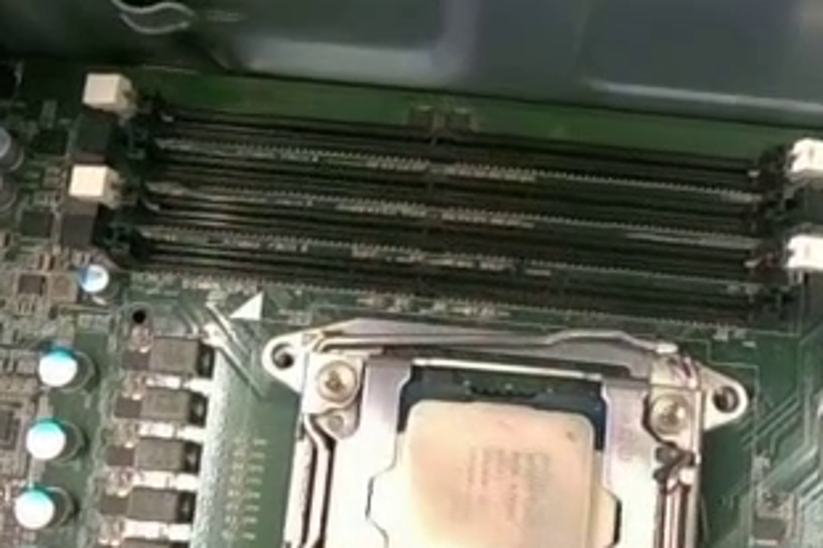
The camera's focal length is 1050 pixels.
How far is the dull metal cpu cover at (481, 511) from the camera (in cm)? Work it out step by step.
Physical size ≈ 8.4 cm
Endpoints: (283, 500), (698, 525)
Apparent size = √((698 - 283)² + (525 - 500)²) = 416 px
Distance from the camera = focal length × physical size / apparent size = 1050 × 8.4 / 416 = 21.2 cm
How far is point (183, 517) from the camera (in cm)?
21.5
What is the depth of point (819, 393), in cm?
22.4
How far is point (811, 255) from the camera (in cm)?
21.1
